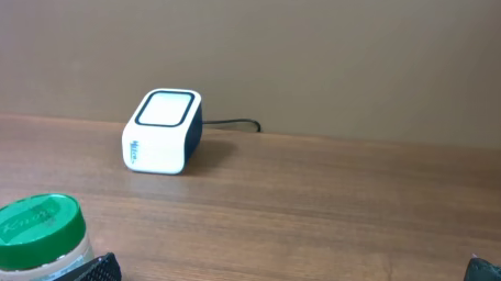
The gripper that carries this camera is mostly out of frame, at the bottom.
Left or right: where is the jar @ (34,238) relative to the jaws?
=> left
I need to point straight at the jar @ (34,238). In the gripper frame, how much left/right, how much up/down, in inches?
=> 7.2 to the left / 3.7 down
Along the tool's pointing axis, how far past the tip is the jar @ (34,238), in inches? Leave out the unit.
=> 5.0
